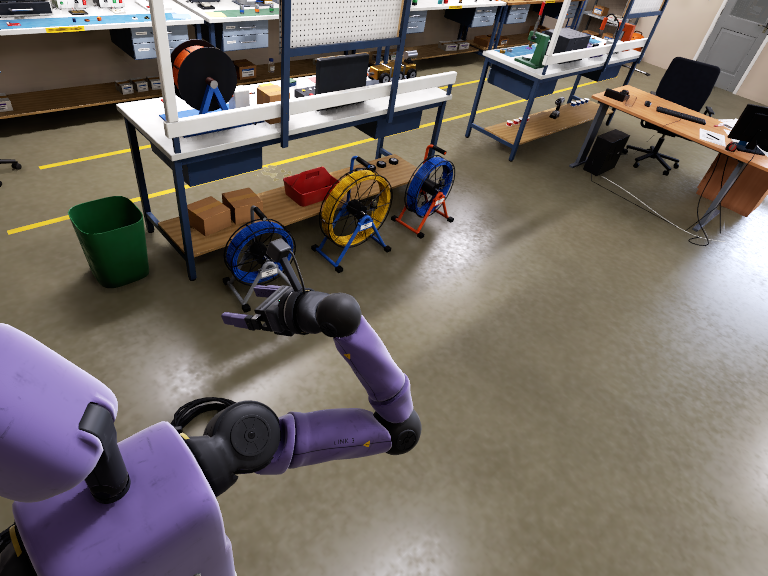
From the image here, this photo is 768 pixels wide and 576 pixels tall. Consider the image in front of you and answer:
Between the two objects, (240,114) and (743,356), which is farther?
(743,356)

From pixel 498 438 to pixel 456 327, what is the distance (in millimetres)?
795

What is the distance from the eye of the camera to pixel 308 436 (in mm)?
700

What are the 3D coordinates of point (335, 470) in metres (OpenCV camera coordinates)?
(-0.226, 0.850, 2.315)

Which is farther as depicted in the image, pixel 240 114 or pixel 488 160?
pixel 488 160

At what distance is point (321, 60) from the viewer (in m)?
2.981

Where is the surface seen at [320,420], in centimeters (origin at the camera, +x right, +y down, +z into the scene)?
(-9.2, 19.3, 72.3)

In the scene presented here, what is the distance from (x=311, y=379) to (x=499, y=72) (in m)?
3.826

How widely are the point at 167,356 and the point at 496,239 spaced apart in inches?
100.94

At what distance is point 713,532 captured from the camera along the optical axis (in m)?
2.355

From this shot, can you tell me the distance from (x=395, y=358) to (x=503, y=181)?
102.28 inches

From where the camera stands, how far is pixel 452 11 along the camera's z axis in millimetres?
6912

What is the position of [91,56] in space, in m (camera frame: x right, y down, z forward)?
(-2.663, -2.108, 4.528)

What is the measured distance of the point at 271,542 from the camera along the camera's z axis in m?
2.040

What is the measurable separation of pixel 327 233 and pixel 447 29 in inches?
219.72

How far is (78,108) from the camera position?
463.5 centimetres

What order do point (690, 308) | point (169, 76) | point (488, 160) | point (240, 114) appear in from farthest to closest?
1. point (488, 160)
2. point (690, 308)
3. point (240, 114)
4. point (169, 76)

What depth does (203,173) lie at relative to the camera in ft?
9.440

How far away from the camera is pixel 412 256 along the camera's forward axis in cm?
365.3

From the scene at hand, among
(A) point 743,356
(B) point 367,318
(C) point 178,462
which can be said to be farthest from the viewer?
(A) point 743,356

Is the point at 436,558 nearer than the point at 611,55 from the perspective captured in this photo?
Yes

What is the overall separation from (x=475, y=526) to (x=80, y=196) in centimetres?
343.5

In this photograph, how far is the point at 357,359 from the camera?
71.0 cm
